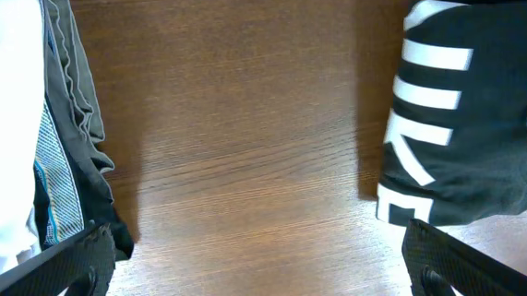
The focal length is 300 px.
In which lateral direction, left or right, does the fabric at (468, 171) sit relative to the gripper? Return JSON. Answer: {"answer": "right"}
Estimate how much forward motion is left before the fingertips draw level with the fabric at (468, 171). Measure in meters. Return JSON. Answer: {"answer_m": 0.136}
